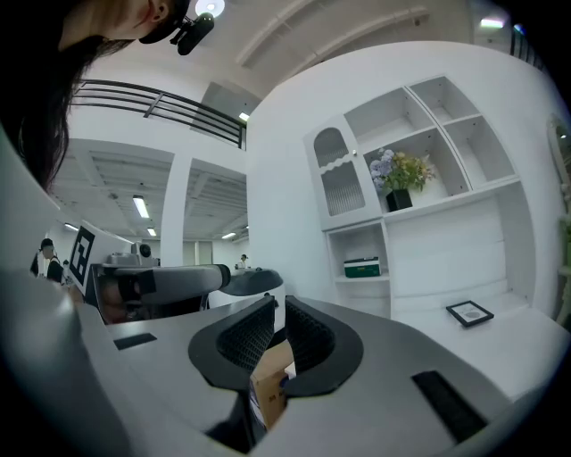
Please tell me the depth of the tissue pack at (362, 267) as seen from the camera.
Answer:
around 0.54 m
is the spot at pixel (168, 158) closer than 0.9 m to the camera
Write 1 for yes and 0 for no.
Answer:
0
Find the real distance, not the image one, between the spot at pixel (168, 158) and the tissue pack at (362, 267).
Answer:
around 2.02 m
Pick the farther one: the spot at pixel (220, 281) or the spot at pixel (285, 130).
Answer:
the spot at pixel (285, 130)
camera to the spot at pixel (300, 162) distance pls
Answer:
around 1.15 m
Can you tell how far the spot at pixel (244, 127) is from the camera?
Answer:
around 2.20 m
